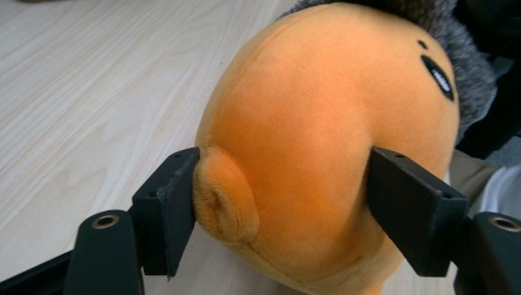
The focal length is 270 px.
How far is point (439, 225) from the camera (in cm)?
6.6
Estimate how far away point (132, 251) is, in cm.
5.5
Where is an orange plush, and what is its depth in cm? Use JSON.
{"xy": [320, 134], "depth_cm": 8.6}
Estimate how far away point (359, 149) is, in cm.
9.0
